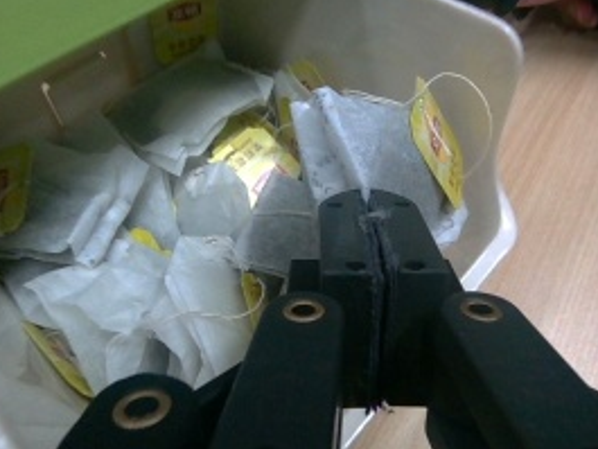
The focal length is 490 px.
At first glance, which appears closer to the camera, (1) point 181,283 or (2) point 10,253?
(1) point 181,283

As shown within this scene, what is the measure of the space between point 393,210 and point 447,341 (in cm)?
4.1

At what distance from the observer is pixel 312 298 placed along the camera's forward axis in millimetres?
77

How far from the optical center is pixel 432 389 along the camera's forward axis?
0.270 feet

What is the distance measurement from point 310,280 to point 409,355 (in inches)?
0.91

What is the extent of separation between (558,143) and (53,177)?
0.788 ft

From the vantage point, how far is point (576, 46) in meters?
0.299

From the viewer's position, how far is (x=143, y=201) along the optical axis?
0.528ft

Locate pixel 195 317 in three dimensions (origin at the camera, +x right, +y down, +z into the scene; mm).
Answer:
(-22, 20, 105)

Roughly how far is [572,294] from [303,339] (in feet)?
0.604

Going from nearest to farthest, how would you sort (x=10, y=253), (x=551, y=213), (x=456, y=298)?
(x=456, y=298) < (x=10, y=253) < (x=551, y=213)

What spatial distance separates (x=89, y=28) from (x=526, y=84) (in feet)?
0.836

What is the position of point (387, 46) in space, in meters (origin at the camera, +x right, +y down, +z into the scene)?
(0.027, -0.055, 0.150)

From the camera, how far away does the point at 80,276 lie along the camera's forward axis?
0.466 feet

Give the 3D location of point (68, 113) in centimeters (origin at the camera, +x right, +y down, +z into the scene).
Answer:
(-7.9, -3.8, 17.1)

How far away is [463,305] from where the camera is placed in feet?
0.246

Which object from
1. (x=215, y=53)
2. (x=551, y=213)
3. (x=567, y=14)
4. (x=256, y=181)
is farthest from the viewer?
(x=567, y=14)

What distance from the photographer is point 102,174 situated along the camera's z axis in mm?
151

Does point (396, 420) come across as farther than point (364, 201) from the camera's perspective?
Yes

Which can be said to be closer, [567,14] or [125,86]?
[125,86]

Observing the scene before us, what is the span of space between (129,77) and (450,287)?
145 mm

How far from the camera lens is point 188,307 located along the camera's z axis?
0.350ft

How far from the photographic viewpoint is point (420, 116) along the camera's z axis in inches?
5.29
